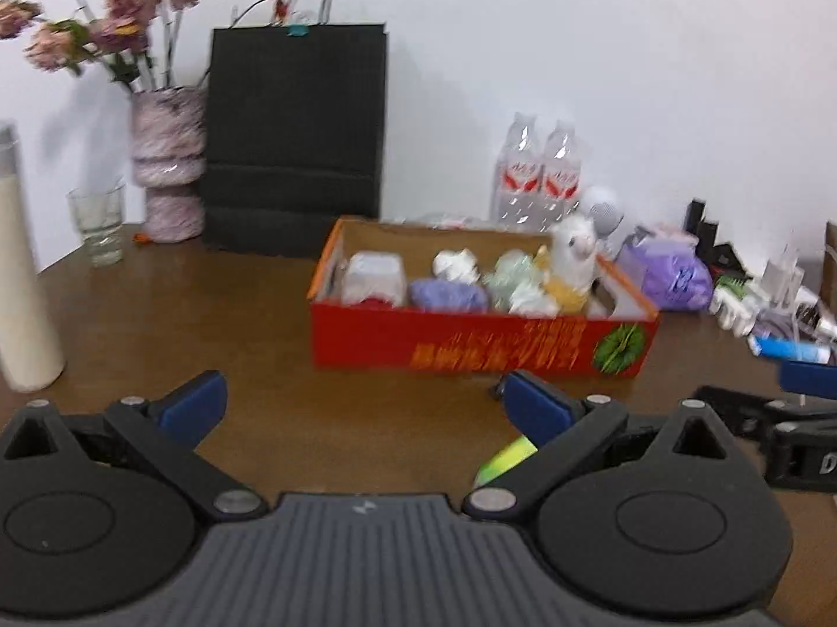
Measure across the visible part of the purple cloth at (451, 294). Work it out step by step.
Actual size ~ 8.3 cm
Endpoints: (409, 294), (486, 295)
Size in pixels = sqrt((486 - 409)**2 + (295 - 294)**2) = 77 px
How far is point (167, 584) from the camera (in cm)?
3.9
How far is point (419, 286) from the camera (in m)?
0.455
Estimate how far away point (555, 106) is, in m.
0.597
